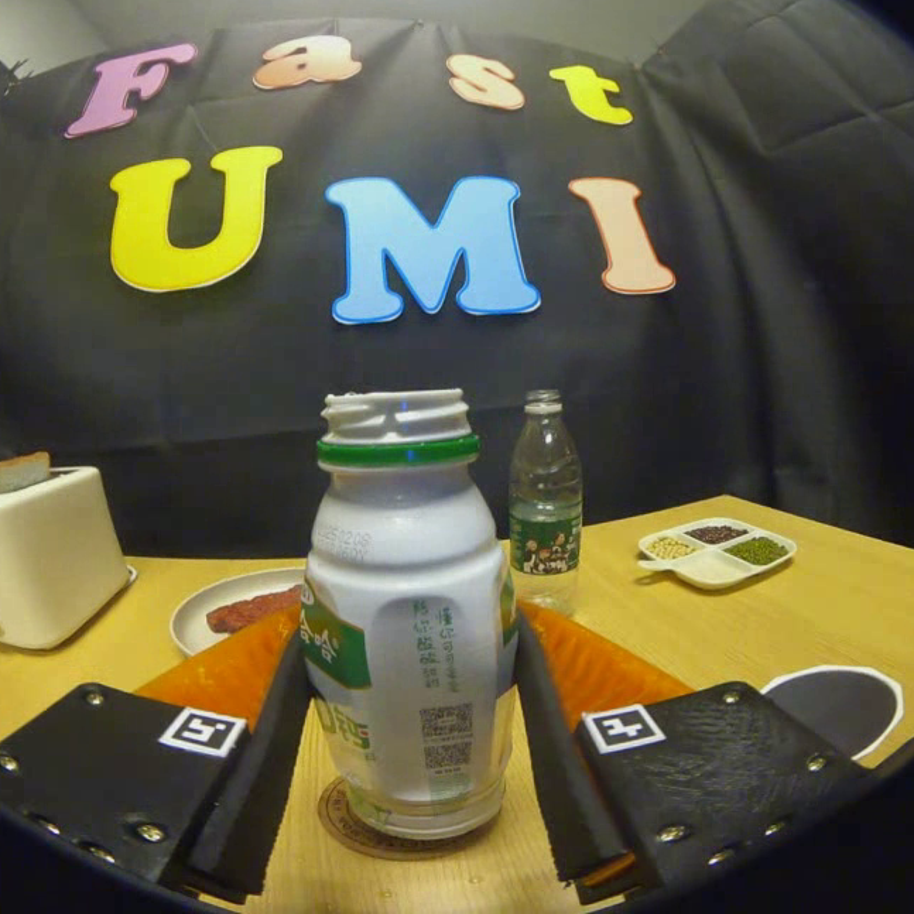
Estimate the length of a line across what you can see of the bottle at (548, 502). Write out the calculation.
True span ≈ 5.0 cm
Opposite edges: (510, 502), (581, 502)
Span in pixels = 581 − 510 = 71 px
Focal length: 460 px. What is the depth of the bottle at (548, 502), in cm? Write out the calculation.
Depth = focal length × true span / span in pixels = 460 × 5.0 / 71 = 32.4 cm
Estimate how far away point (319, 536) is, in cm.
10.2
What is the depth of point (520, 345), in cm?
70.5
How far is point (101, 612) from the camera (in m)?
0.34
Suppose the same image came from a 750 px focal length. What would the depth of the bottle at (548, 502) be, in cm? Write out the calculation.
Depth = focal length × true span / span in pixels = 750 × 5.0 / 71 = 52.8 cm
